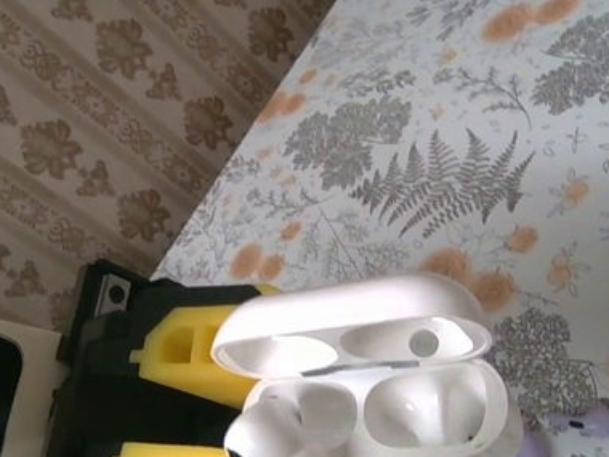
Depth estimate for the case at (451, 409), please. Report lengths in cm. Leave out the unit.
12.2
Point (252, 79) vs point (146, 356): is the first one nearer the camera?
no
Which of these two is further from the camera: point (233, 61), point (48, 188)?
point (233, 61)
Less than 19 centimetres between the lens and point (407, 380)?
yes
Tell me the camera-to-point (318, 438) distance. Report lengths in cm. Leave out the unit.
12.0
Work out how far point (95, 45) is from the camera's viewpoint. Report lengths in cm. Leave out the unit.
68.8
